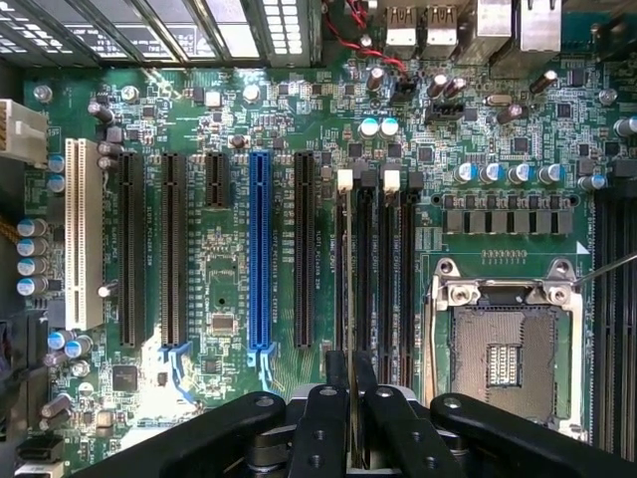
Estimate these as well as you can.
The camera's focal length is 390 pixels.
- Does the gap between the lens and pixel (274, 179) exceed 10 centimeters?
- Yes
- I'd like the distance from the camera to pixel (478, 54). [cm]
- The camera is 17.5 centimeters from pixel (478, 54).
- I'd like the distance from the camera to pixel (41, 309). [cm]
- Looks like 18.6 centimeters.
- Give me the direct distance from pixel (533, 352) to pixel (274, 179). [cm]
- I'd say 14.9 centimeters.
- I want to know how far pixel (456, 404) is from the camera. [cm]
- 10.3 centimeters from the camera.
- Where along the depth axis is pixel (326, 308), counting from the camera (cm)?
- Estimated at 18.8 centimeters.
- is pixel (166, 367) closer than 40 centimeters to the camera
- Yes
